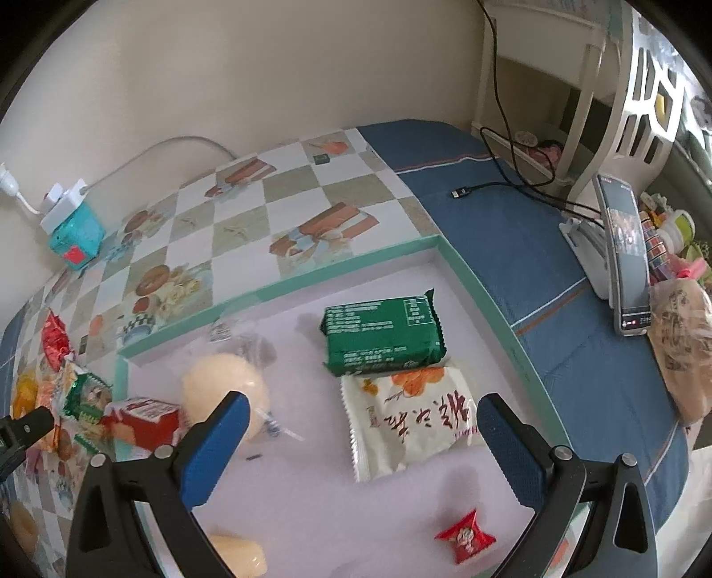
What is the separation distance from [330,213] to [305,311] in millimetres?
114

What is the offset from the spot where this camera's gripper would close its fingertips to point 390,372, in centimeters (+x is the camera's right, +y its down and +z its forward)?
(1.7, 0.0, 3.5)

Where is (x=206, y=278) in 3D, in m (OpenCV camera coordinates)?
(-0.147, -0.033, 0.229)

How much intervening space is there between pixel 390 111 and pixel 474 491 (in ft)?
1.692

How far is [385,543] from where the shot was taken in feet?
0.398

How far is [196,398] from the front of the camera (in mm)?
132

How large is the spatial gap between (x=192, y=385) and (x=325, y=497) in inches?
4.09

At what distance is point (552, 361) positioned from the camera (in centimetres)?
17.5

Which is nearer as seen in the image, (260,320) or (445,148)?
(260,320)

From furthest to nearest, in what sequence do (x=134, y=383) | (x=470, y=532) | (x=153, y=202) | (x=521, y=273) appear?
(x=153, y=202) → (x=521, y=273) → (x=134, y=383) → (x=470, y=532)

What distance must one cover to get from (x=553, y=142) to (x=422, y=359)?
26.41 inches

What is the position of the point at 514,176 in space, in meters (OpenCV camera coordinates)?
(0.213, -0.190, 0.302)

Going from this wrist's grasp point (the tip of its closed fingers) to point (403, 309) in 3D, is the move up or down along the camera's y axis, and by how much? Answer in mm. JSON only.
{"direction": "up", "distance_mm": 39}

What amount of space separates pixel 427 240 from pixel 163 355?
236 millimetres

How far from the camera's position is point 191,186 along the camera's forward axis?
31.8 cm

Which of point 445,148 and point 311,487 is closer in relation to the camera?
point 311,487

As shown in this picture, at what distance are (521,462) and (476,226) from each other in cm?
23.6

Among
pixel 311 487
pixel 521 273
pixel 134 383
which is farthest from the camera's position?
pixel 521 273

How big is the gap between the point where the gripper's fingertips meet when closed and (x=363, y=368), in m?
0.032

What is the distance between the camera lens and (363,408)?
153 millimetres

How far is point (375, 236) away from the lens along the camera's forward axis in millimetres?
242

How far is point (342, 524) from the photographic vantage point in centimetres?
12.9

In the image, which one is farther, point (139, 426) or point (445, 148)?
point (445, 148)

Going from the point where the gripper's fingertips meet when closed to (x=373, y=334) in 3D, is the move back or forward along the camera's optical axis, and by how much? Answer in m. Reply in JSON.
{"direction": "forward", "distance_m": 0.036}

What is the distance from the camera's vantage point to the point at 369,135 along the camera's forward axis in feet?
1.163

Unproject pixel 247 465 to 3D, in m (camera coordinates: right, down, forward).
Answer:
(-0.074, 0.100, 0.148)

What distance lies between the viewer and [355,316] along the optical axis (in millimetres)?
171
